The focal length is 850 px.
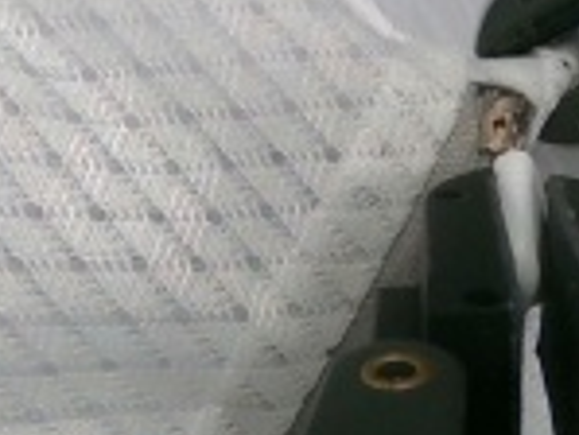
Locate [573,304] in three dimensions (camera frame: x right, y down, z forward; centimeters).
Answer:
(2.8, 0.9, 8.1)

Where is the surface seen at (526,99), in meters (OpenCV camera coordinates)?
(0.038, -0.019, 0.133)

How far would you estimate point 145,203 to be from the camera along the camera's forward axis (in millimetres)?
148

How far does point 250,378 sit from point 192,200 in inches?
1.25

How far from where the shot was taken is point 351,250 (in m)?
0.145

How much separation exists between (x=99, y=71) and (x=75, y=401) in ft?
0.185

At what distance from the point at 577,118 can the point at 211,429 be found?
0.254 ft

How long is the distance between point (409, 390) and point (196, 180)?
0.086 m

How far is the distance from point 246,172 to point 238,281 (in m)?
0.019

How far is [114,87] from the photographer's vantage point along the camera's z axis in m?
0.155

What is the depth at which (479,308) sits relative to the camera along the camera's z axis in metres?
0.079

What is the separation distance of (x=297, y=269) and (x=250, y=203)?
0.014 metres

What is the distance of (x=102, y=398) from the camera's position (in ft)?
0.453

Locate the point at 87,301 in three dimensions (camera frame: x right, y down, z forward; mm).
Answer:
(-31, 13, 141)

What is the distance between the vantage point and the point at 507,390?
7.9cm

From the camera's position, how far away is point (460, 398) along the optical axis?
6.9 cm

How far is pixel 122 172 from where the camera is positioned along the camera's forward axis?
0.490ft

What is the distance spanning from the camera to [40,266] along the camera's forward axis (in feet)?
0.461
